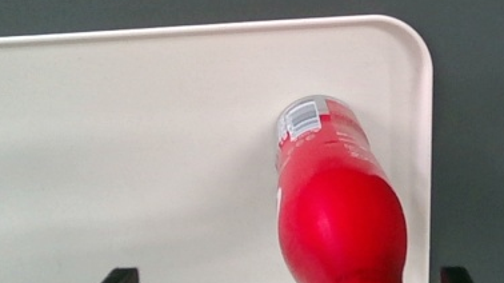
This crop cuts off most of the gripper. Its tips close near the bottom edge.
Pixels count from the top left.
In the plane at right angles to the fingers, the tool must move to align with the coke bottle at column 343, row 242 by eighteen millimetres right and five millimetres up.
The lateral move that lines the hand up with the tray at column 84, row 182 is one hundred twenty-five millimetres left.
